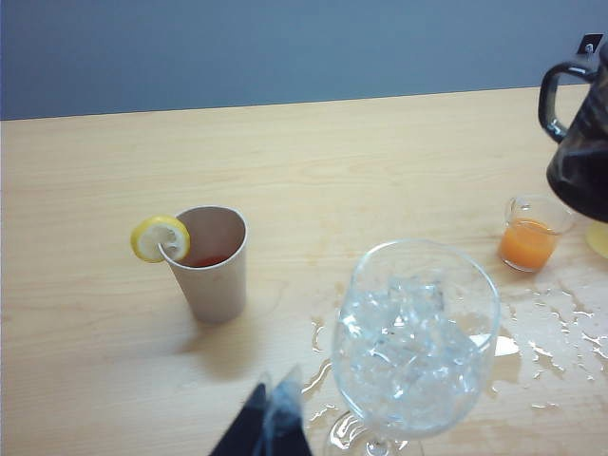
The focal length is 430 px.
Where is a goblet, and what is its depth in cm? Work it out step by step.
Location: (415, 347)
Edges: (336, 326), (493, 357)
Apparent size = √((493 − 336)² + (357 − 326)²) = 160 px
True size ≈ 14.2 cm
Distance = focal length × true size ÷ apparent size = 430 × 14.2 ÷ 160 = 38.2 cm
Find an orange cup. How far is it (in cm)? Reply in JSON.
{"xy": [531, 233], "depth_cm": 44.0}
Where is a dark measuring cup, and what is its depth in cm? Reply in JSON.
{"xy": [579, 124], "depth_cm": 18.3}
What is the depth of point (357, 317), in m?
0.414
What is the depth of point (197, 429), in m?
0.337
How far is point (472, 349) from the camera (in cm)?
39.1
